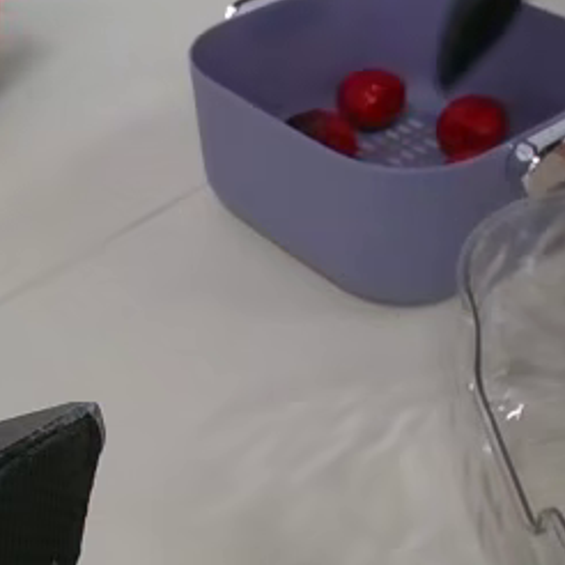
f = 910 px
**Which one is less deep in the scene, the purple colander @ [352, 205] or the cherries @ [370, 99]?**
Should be the purple colander.

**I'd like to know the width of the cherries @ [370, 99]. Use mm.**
Something like 32 millimetres.

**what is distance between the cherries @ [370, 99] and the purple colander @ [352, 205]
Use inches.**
About 4.8 inches apart.

